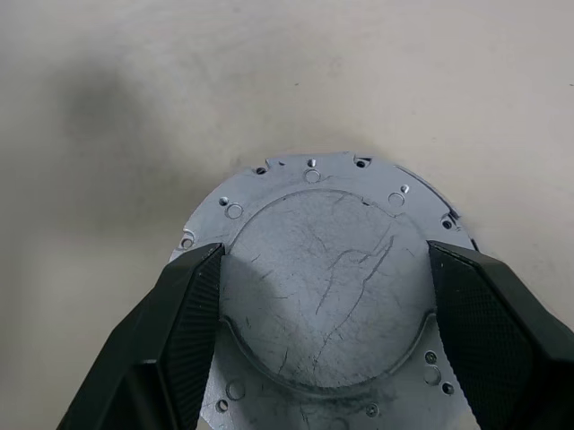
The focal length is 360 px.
Of pixel 479,407 and pixel 256,185, the shallower in depth is pixel 479,407.
Of pixel 398,144 and the round silver-grey lid at 328,286, the one in front from the camera's view is the round silver-grey lid at 328,286.
Straight-line distance, pixel 256,185 to the round silver-grey lid at 328,286: 3.7cm.
